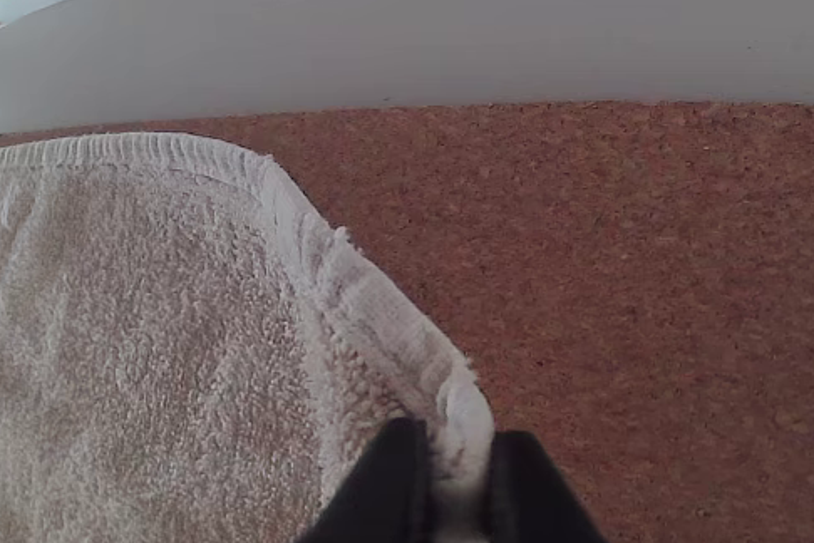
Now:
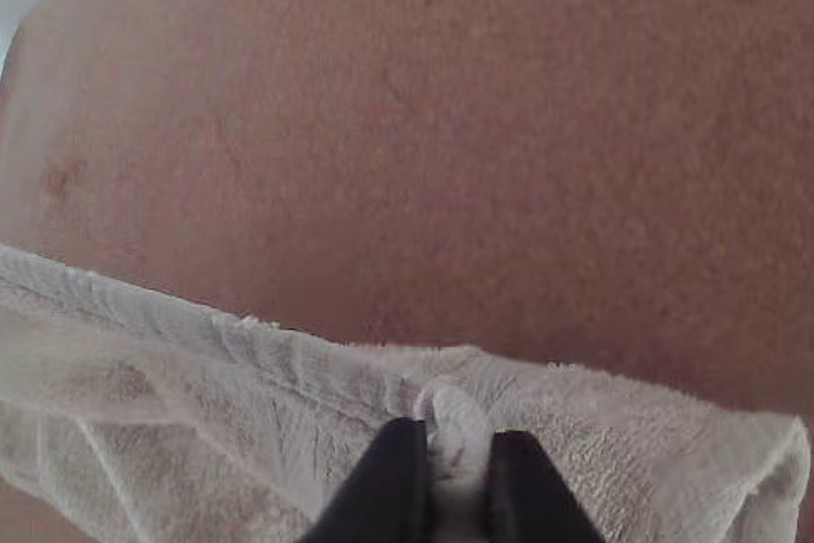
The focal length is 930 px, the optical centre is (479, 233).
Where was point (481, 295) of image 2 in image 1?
out of view
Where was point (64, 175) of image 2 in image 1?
out of view
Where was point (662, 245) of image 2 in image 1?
out of view
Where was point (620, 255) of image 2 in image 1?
out of view
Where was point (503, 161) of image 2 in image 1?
out of view
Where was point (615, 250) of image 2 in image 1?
out of view
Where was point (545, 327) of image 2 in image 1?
out of view
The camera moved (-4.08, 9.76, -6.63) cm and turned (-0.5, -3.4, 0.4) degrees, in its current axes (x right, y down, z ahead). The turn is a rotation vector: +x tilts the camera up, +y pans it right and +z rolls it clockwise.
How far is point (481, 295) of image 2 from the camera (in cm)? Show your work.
Same point in image 1: out of view, so can't triangulate
Estimated depth: about 25.4 cm
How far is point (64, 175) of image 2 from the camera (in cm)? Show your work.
Same point in image 1: out of view, so can't triangulate
Estimated depth: about 42.2 cm
